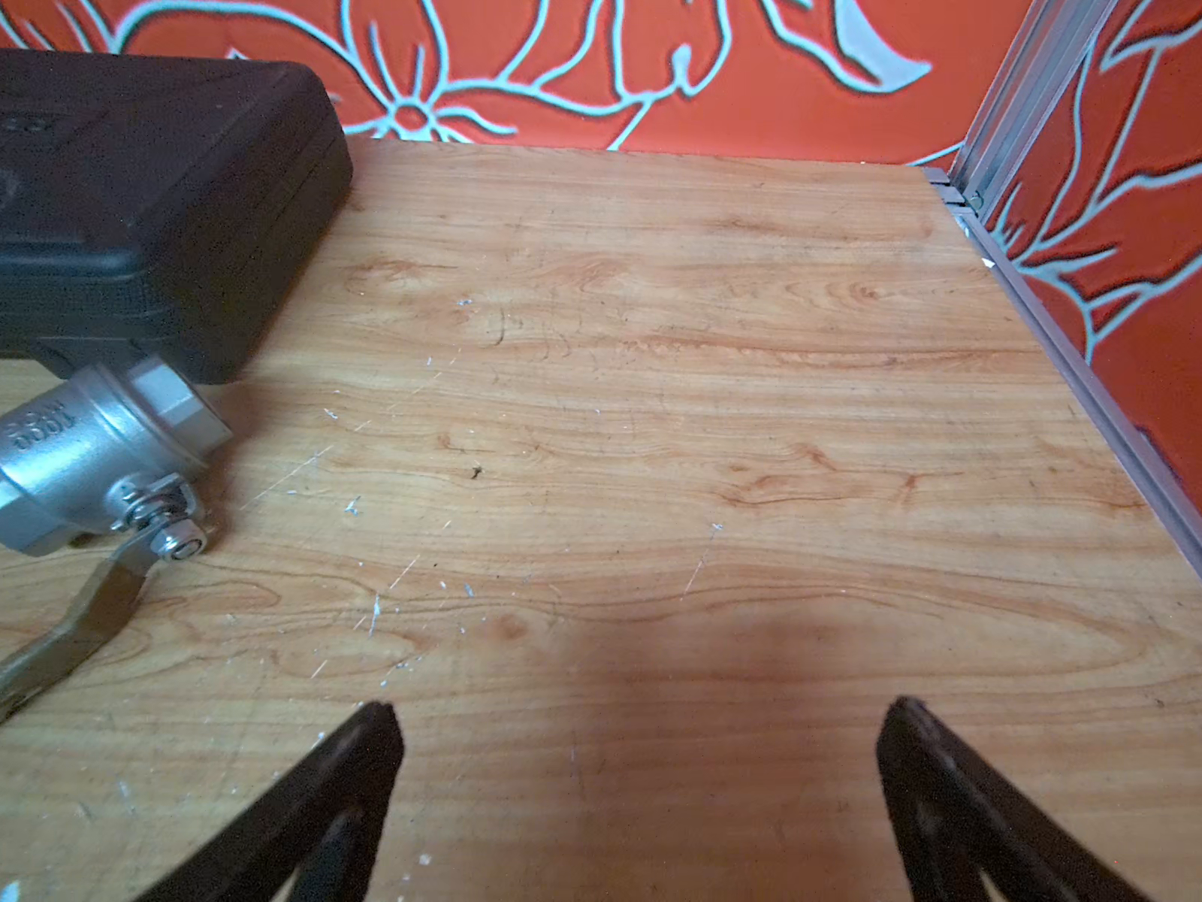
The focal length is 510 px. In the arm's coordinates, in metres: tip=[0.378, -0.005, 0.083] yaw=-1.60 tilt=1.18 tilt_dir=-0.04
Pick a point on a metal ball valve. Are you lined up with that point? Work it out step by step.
Metal ball valve: at (83, 452)
Where the gripper would land if lowered straight down: (634, 792)
Error right in the image: about -0.178 m
Error up in the image: about 0.078 m
Image right, in the arm's axes = (cos(yaw), sin(yaw)) = (cos(-1.60), sin(-1.60)) = (-0.029, -1.000)
Image up, in the arm's axes = (-sin(yaw), cos(yaw)) = (1.000, -0.029)
Move = error right * image right + error up * image up = -0.178 * (-0.029, -1.000) + 0.078 * (1.000, -0.029) = (0.083, 0.176) m
New position = tip + move = (0.378, -0.005) + (0.083, 0.176) = (0.461, 0.171) m
Length of the move = sqrt(0.083^2 + 0.176^2) = 0.195 m
Lined up (within 0.02 m)? 0.195 >= 0.02, so no
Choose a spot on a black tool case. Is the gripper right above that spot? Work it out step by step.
Black tool case: at (104, 195)
Where the gripper would land if lowered straight down: (634, 792)
Error right in the image: about -0.210 m
Error up in the image: about 0.169 m
Image right, in the arm's axes = (cos(yaw), sin(yaw)) = (cos(-1.60), sin(-1.60)) = (-0.029, -1.000)
Image up, in the arm's axes = (-sin(yaw), cos(yaw)) = (1.000, -0.029)
Move = error right * image right + error up * image up = -0.210 * (-0.029, -1.000) + 0.169 * (1.000, -0.029) = (0.175, 0.205) m
New position = tip + move = (0.378, -0.005) + (0.175, 0.205) = (0.553, 0.200) m
Length of the move = sqrt(0.175^2 + 0.205^2) = 0.270 m
Lined up (within 0.02 m)? 0.270 >= 0.02, so no
